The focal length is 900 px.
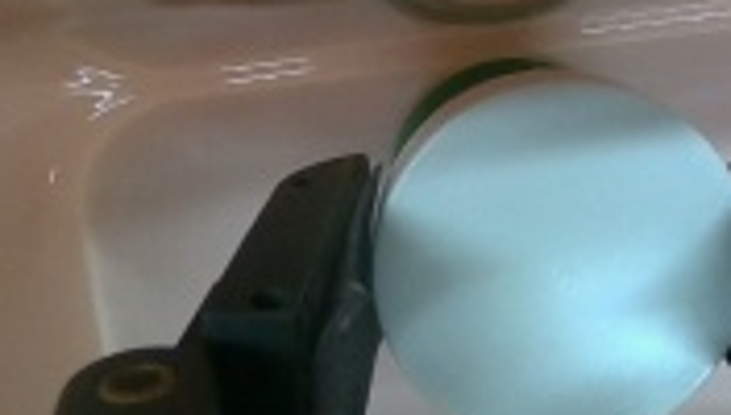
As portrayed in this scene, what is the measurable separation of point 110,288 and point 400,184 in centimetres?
7.6

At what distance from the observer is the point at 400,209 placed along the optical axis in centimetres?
9.2

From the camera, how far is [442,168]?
0.09m

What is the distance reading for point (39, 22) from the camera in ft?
0.47

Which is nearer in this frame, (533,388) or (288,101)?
(533,388)

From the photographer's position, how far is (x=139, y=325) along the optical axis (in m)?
0.15

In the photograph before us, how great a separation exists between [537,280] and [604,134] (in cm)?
1.6

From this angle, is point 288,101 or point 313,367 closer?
point 313,367

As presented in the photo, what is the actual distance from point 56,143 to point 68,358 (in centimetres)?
3.5

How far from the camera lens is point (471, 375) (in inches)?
3.72

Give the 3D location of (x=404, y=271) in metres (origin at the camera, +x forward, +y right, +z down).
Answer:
(0.093, 0.004, 0.007)

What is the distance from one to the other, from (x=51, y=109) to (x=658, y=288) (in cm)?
9.9

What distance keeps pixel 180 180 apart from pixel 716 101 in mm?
88

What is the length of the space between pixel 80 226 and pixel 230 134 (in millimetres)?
28

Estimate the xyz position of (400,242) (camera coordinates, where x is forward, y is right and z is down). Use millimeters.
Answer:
(93, 4, 4)

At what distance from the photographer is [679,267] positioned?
0.298 feet

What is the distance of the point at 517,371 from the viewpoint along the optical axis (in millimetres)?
94

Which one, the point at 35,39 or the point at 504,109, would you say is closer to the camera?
the point at 504,109

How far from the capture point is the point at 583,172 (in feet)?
0.29

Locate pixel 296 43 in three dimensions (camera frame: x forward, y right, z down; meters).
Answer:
(0.142, -0.010, -0.026)

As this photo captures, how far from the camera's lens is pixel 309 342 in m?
0.07
